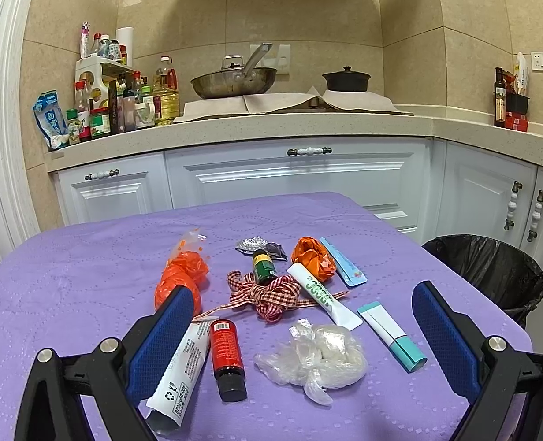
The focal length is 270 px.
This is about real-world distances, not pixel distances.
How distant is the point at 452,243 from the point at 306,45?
107.1 centimetres

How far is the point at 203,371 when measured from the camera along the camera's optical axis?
0.190 meters

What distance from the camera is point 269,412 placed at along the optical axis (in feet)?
0.504

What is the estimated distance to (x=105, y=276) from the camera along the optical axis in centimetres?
32.1

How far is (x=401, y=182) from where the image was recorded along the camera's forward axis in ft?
2.525

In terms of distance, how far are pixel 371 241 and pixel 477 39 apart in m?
1.011

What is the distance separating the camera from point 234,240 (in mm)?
401

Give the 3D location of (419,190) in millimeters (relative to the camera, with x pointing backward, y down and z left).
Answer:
(-787, -95, -483)

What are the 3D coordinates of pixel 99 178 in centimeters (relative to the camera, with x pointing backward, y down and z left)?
(-63.7, -11.1, 48.3)

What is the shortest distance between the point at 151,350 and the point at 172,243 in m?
0.344

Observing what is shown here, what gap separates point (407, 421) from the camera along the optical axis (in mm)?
128

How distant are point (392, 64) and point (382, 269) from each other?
1.170 m

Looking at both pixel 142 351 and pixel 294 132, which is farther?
pixel 294 132

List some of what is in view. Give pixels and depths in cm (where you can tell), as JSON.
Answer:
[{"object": "wok", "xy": [232, 81], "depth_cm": 77.8}, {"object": "black pot", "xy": [346, 78], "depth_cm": 86.8}, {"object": "purple table", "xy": [56, 281]}, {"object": "teal-capped tube", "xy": [391, 334], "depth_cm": 19.8}, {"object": "small green bottle", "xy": [263, 265], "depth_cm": 29.4}, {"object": "bin", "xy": [483, 268], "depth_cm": 44.7}]

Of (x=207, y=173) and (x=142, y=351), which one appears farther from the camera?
(x=207, y=173)

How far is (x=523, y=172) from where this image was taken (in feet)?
1.286

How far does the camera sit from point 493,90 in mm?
718

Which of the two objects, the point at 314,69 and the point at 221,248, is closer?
the point at 221,248
